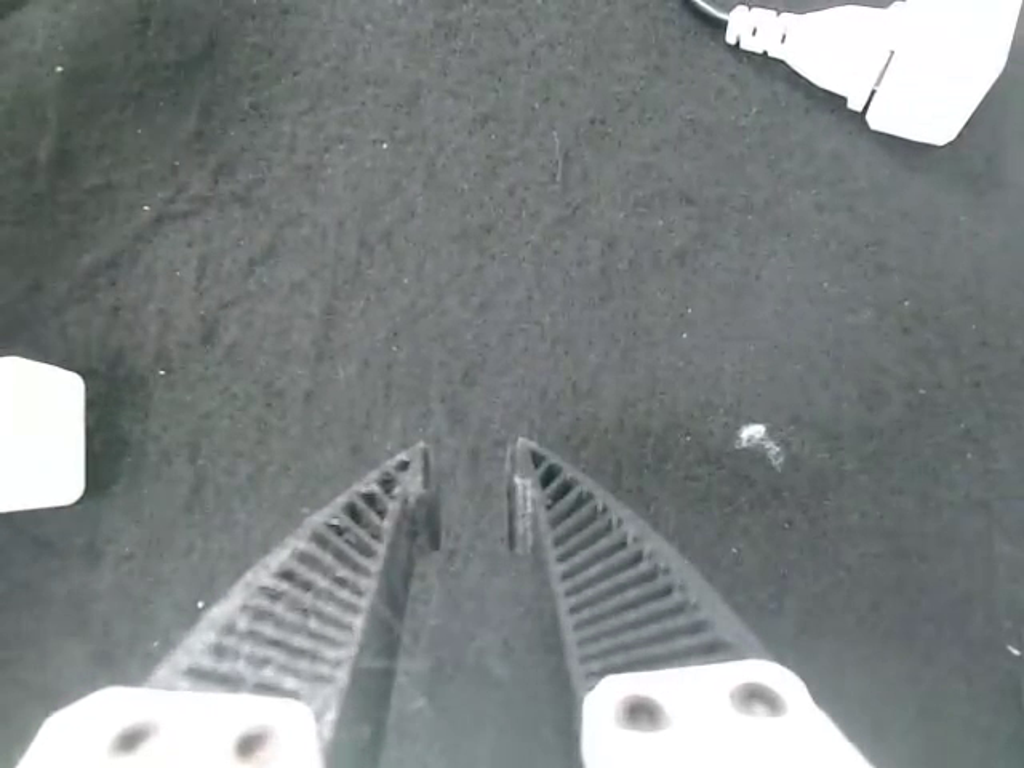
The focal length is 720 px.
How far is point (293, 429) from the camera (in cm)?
16.4
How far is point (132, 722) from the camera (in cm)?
7.2
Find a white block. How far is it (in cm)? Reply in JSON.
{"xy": [34, 431], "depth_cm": 14.7}
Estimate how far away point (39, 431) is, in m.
0.148
